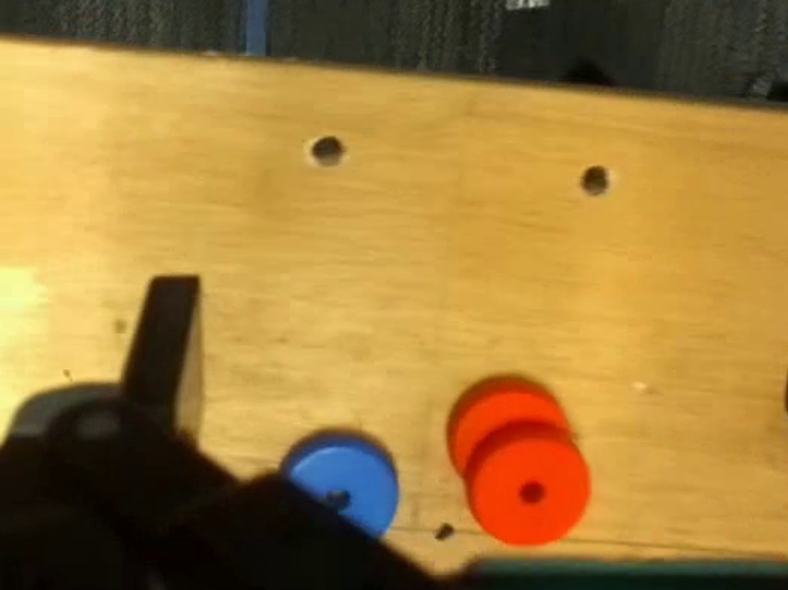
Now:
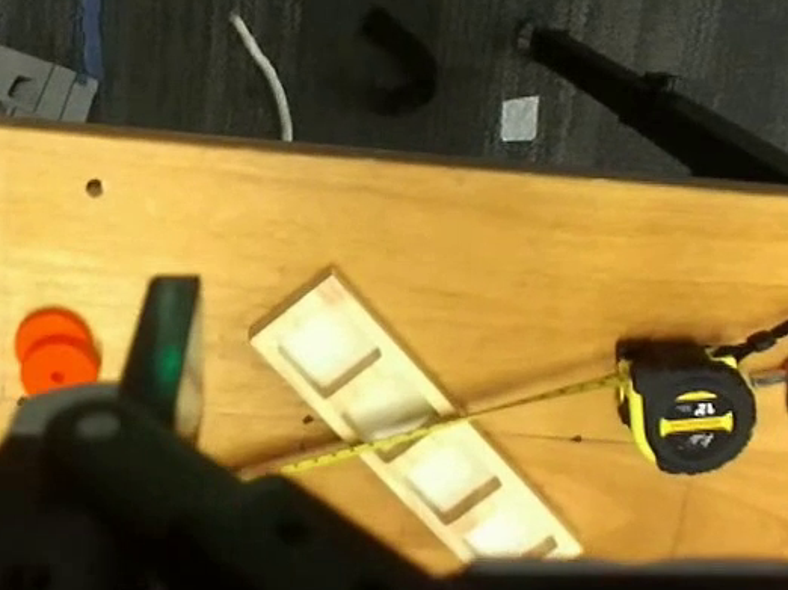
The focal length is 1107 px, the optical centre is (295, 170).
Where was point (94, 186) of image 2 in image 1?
[595, 177]
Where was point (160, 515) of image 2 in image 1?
on the gripper
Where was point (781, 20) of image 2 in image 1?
out of view
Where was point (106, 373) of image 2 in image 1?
[586, 488]
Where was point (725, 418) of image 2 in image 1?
out of view
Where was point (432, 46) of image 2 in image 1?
hidden
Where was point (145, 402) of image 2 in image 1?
on the gripper
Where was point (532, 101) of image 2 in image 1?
hidden
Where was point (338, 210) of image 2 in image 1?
out of view
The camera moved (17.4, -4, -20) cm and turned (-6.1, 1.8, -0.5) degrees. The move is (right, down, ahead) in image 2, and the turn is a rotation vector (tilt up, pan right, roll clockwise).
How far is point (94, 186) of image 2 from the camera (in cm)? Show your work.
Same point in image 1: (595, 177)
Lens distortion: small
Corrected for the turn = (595, 177) rotated by (6.1, -1.8, 0.5) degrees = (560, 62)
Shift in x = 560 - 94 = 466 px
Pixels from centre = 560 - 295 = 265 px
Depth = (focal length × move right - pixels from centre × move ahead) / shift = (1107 × 17.4 - 265 × (-20)) / 466 = (19261.8 - (-5300)) / 466 = 24561.8 / 466 = 52.7 cm
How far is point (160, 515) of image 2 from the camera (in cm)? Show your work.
Same point in image 1: it moves with the camera, so can't triangulate
Depth by eye ≈ 9.5 cm
